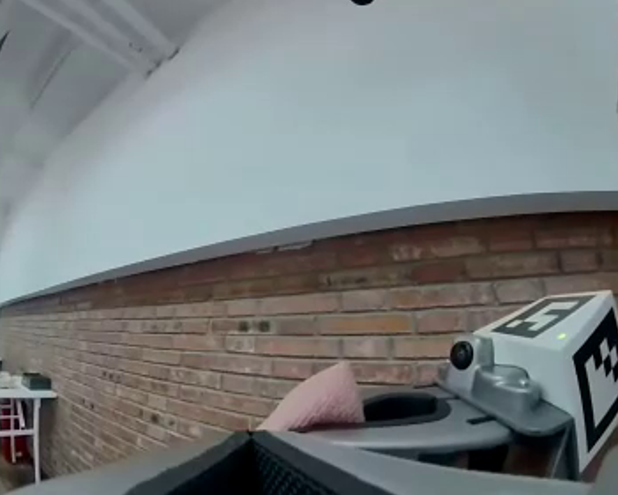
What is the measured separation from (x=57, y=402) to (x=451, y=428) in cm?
205.2

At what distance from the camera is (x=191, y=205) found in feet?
2.739

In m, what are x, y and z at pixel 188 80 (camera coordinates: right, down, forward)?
(-0.561, -0.880, 1.200)

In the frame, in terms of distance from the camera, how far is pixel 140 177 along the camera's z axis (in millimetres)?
1047

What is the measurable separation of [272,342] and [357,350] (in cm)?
23.9

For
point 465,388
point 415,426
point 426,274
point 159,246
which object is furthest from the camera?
point 159,246

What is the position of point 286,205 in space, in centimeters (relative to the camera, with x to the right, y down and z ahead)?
(-5.5, -10.7, 69.4)

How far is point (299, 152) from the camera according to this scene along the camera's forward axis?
0.743 m

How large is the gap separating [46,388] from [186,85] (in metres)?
2.059

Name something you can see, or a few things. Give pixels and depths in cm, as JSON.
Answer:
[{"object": "cloth", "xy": [315, 402], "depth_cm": 11.6}]

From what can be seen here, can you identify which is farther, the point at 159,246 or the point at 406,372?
the point at 159,246

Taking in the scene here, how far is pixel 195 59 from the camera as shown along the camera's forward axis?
1277mm

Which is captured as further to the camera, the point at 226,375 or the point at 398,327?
the point at 226,375

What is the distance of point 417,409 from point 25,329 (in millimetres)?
3056

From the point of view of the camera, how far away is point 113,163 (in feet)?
4.065

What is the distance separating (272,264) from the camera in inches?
31.80

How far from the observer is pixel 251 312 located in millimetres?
777

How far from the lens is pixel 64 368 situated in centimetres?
107.2
